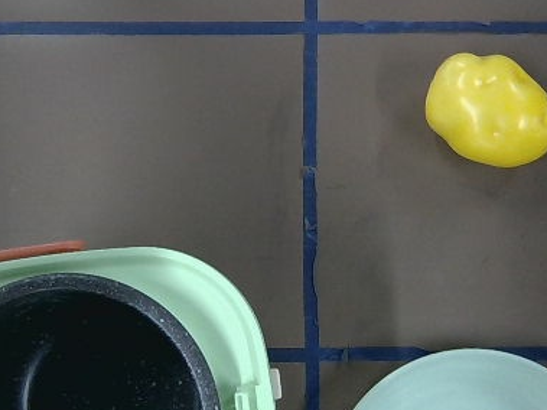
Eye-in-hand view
Input: Who's closer to the camera, pixel 0,218 or pixel 87,328?
Output: pixel 87,328
Input: Tell me if pixel 207,247 is nearer to the camera than 300 millimeters.
Output: No
Input: how far between pixel 162,269 and pixel 272,263
In millimeters, please. Leave out the unit.
Output: 179
Input: How much is the distance from pixel 87,328 to pixel 0,218, in millimeters? Leave out the unit.
Output: 138
Input: Measure the straight-line distance from pixel 113,166 to pixel 347,334. In millimeters, please. Leave out the unit.
Output: 206
Input: Range to pixel 347,334, in millimeters? Leave out the unit.
Output: 467
Input: What's the distance to pixel 113,166 from the camera position, in millimeters? Leave out the unit.
Output: 489
Input: Need depth of pixel 272,263 from the camera. In millimeters, please. Leave out the unit.
Output: 476
